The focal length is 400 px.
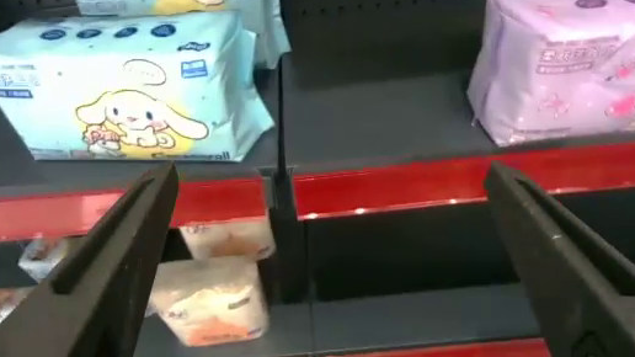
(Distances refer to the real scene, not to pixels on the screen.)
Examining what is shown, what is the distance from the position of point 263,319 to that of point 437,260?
1.095 feet

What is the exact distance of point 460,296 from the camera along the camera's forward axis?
2.302 feet

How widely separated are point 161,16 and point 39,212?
0.200m

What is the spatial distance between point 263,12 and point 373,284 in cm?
49.1

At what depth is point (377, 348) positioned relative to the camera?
642mm

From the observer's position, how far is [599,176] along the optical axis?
357 mm

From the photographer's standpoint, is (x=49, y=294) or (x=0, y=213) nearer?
(x=49, y=294)

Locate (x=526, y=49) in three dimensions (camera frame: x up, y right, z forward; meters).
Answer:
(0.092, 0.150, 0.299)

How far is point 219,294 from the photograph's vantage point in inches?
21.49

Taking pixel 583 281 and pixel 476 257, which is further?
pixel 476 257

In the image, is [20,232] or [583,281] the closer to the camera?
[583,281]

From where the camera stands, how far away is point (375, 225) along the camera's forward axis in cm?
79.6

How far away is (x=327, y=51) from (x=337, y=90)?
0.291 ft

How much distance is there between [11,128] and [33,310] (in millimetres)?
439

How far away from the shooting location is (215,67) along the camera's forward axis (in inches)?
11.40

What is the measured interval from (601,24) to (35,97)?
423 mm

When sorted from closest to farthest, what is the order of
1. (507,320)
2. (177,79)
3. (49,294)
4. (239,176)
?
1. (49,294)
2. (177,79)
3. (239,176)
4. (507,320)

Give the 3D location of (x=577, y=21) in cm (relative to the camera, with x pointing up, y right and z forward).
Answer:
(11.0, 18.2, 29.3)

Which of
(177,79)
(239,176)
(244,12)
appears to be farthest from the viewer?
(244,12)

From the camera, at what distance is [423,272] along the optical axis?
732mm

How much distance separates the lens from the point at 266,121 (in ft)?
1.230

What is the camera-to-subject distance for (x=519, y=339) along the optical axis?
0.650m

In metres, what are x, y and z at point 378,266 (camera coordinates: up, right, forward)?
(-0.161, 0.110, 0.740)
